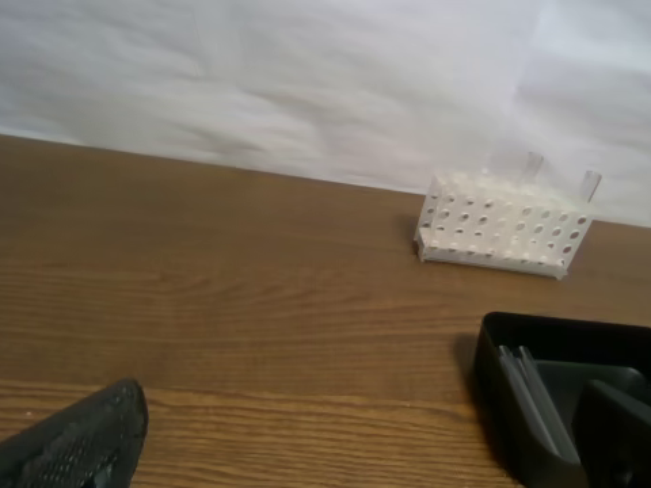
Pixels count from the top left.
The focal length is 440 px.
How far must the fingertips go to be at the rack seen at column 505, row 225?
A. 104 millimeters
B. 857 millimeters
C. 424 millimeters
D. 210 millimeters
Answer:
C.
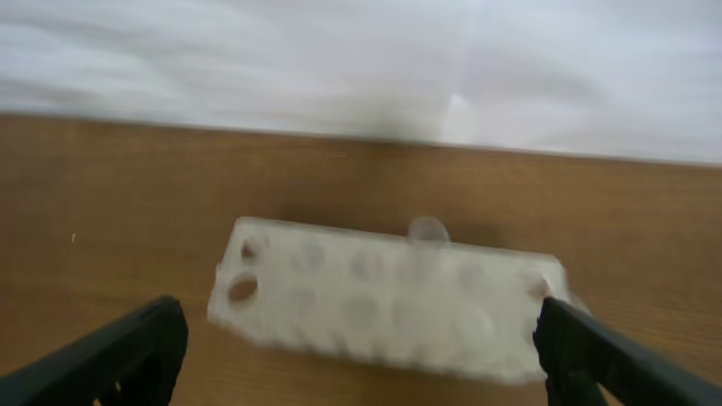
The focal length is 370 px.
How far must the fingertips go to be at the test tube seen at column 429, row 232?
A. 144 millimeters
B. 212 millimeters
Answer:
B.
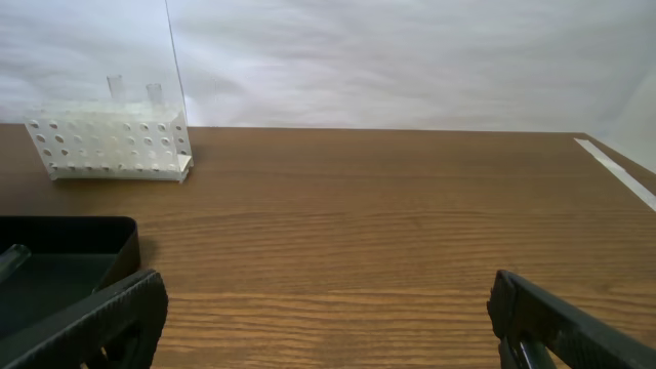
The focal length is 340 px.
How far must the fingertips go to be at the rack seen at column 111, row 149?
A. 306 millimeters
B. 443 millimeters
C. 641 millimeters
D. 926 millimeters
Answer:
B.
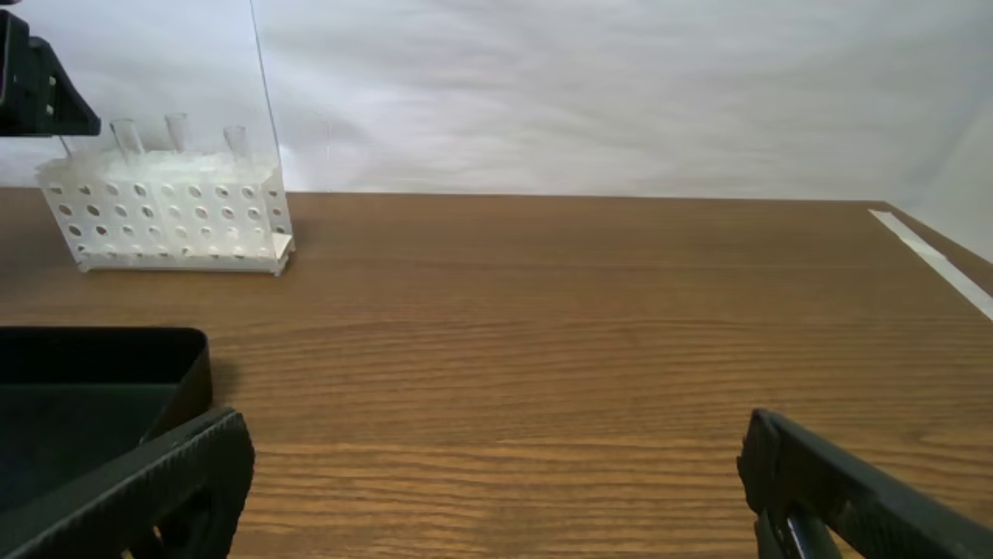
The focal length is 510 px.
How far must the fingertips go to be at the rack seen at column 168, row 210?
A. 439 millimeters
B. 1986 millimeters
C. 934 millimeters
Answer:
A.
